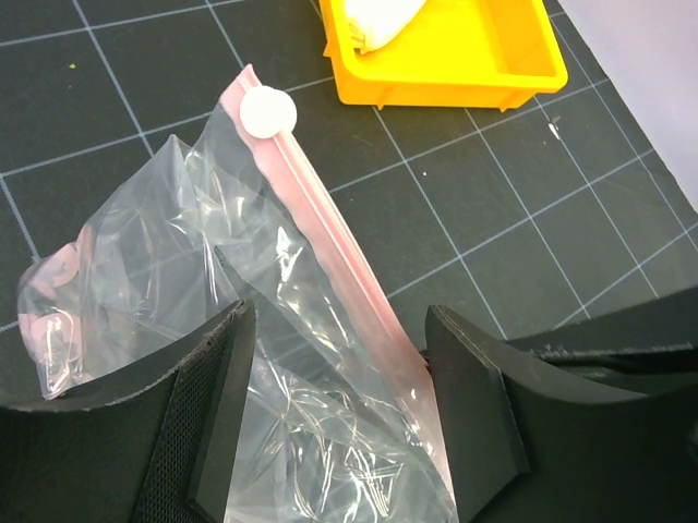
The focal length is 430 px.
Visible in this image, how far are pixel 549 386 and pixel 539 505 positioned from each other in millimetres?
20

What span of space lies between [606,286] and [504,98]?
23.0 cm

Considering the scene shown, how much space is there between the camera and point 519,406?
0.071m

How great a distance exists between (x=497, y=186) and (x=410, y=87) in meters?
0.142

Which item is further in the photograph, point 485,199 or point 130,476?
point 485,199

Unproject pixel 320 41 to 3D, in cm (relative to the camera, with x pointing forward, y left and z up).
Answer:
(43.2, 3.0, 22.5)

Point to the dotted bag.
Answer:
(219, 251)

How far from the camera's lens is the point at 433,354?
135 mm

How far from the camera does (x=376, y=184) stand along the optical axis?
1.333 feet

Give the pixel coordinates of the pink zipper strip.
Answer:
[328,241]

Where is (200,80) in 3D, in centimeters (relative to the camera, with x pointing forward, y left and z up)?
(38.0, 13.4, 16.4)

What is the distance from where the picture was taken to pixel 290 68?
0.412 m

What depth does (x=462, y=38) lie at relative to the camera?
1.614 feet

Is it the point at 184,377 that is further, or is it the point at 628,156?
the point at 628,156

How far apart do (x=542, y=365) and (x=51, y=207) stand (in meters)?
0.353

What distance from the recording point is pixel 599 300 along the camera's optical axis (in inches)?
17.71

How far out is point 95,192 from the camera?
1.077 feet

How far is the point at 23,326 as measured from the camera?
0.947ft

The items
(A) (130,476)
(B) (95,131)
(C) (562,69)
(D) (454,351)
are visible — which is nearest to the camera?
(A) (130,476)
